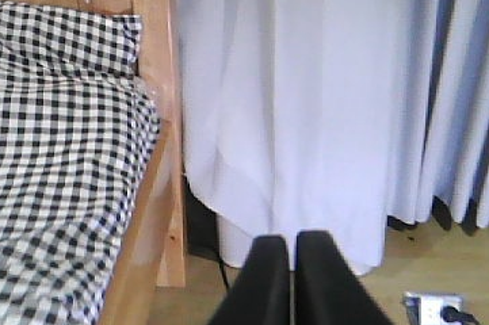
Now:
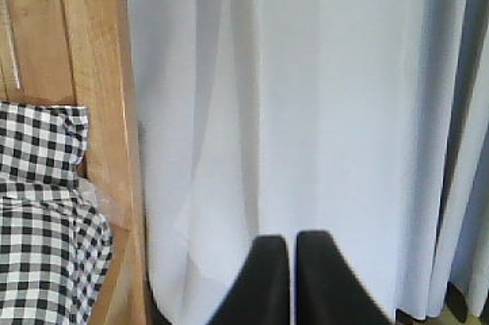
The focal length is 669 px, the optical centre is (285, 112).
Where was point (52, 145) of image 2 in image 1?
[114, 44]
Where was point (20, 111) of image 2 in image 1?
[90, 17]
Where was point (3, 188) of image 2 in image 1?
[77, 74]
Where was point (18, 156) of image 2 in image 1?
[88, 51]
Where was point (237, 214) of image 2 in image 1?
[257, 115]
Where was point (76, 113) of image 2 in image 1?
[132, 20]
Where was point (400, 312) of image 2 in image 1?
[391, 218]
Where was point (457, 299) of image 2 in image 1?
[442, 211]
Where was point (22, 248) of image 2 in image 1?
[99, 106]
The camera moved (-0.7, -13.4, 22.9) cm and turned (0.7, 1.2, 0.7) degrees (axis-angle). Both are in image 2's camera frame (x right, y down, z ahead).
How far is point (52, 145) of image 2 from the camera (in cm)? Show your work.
Same point in image 1: (114, 44)
Lens distortion: small
With the camera's turn undone = (114, 44) rotated by (-0.7, -1.2, -0.7) degrees = (98, 54)
Parallax in y = 54 - 145 = -91 px
Pixels from centre = 54 - 112 = -58 px
Depth = (focal length · move down - pixels from centre · move ahead) / parallax = (669 · (-13.4) - (-58) · 22.9) / (-91) = (-8964.6 - (-1328.2)) / (-91) = -7636.4 / (-91) = 83.9 cm
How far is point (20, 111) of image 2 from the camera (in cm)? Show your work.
Same point in image 1: (90, 17)
Lens distortion: small
With the camera's turn undone = (90, 17) rotated by (-0.7, -1.2, -0.7) degrees = (74, 27)
Parallax in y = 27 - 111 = -84 px
Pixels from centre = 27 - 112 = -85 px
Depth = (focal length · move down - pixels from centre · move ahead) / parallax = (669 · (-13.4) - (-85) · 22.9) / (-84) = (-8964.6 - (-1946.5)) / (-84) = -7018.1 / (-84) = 83.5 cm
